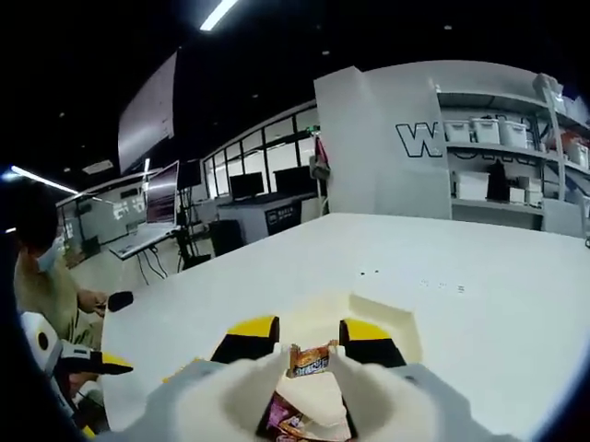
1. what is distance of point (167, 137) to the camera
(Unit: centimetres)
43 cm
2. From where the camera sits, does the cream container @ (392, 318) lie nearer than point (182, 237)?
Yes
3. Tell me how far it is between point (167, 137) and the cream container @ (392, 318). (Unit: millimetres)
712 mm
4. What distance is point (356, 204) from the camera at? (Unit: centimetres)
257 cm
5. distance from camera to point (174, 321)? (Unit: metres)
0.30 m
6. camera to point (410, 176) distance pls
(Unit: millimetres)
964 mm
